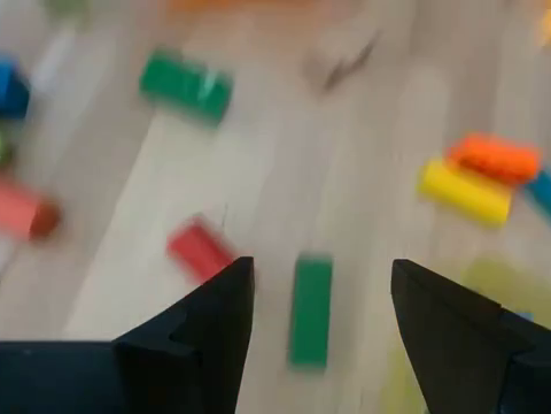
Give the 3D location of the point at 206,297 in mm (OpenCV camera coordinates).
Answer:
(-14, 19, 77)

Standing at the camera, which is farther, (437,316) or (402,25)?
(402,25)

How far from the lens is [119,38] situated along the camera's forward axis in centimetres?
30.0

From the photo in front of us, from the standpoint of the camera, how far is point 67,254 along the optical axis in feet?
0.813

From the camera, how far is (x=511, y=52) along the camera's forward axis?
37.1cm

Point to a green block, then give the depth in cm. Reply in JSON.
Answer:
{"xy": [310, 311], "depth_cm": 25.0}

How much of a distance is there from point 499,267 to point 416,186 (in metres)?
0.094

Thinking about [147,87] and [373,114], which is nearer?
[147,87]

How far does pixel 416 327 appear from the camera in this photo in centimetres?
8.8

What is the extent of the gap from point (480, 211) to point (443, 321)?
25.5 centimetres

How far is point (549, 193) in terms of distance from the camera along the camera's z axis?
31.2 cm

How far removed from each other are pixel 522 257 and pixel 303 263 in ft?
0.635

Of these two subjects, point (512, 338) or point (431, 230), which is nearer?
point (512, 338)

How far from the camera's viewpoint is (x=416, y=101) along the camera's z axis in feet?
1.091

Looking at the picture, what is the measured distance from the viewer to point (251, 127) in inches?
11.72

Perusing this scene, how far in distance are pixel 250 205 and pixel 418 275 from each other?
0.197 m

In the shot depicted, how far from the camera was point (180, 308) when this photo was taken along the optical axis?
0.233 ft

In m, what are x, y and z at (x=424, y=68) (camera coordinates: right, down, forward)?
(0.139, -0.129, 0.345)
